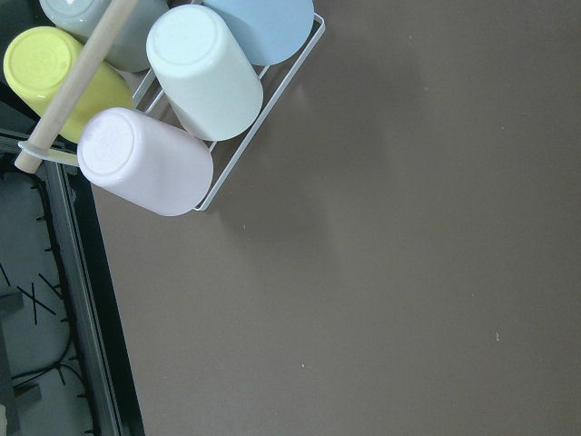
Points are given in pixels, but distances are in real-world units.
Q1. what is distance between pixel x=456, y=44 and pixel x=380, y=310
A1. 26.5 cm.

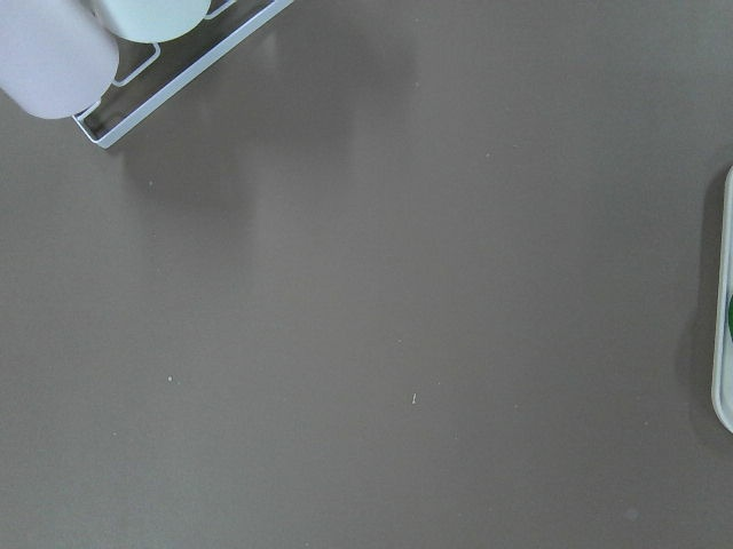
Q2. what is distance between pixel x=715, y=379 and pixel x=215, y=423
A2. 37.4 cm.

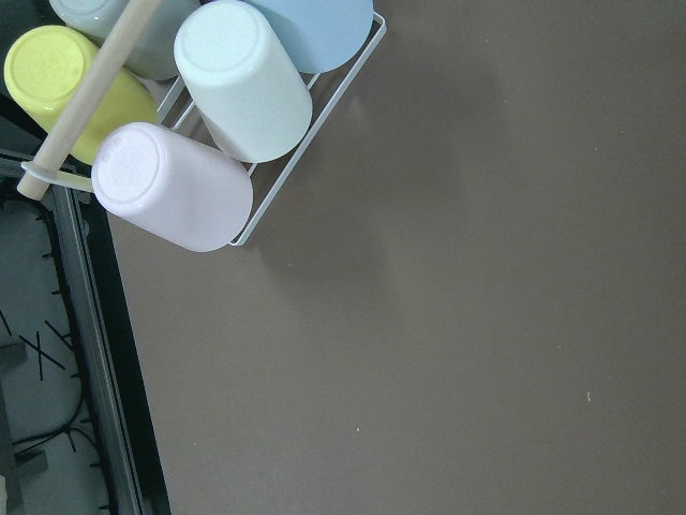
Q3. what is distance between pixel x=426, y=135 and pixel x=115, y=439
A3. 119.0 cm.

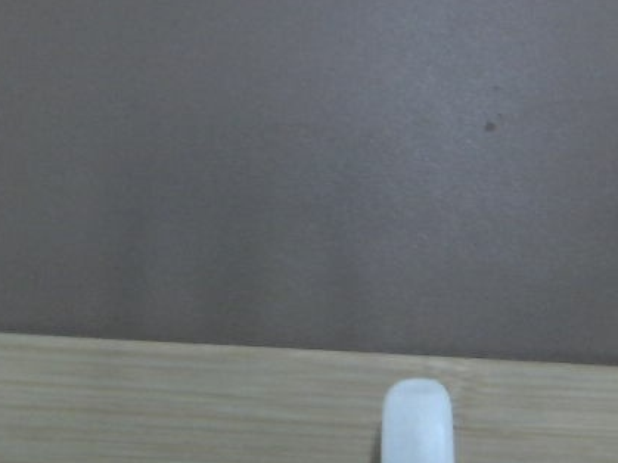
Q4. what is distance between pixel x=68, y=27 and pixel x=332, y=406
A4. 17.5 cm.

